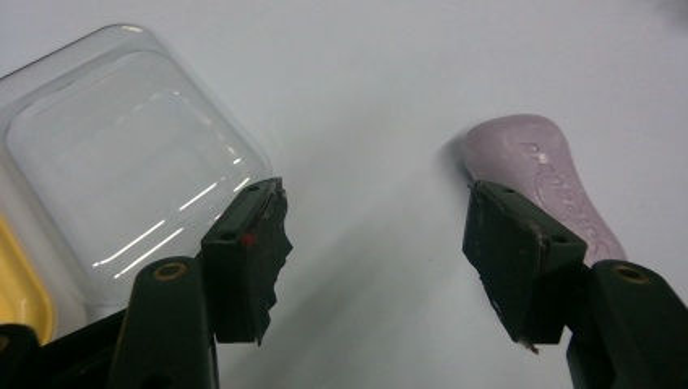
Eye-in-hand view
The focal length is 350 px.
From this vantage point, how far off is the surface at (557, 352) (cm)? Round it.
About 16 cm

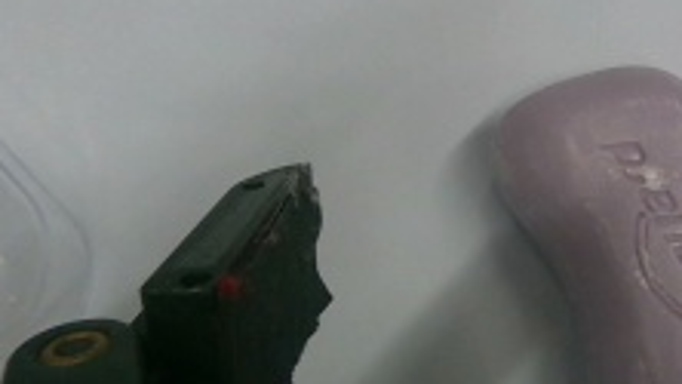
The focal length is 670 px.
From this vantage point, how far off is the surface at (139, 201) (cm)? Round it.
About 17 cm

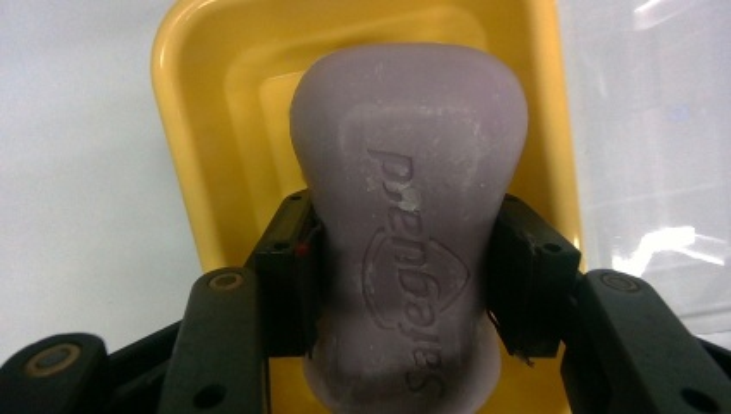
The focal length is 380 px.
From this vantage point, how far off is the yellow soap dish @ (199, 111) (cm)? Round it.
About 9 cm

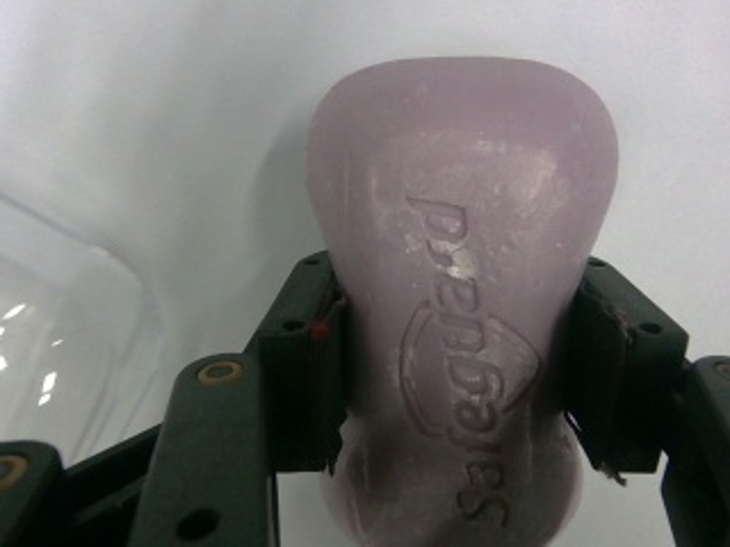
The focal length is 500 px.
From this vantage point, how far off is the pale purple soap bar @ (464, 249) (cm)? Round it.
About 7 cm

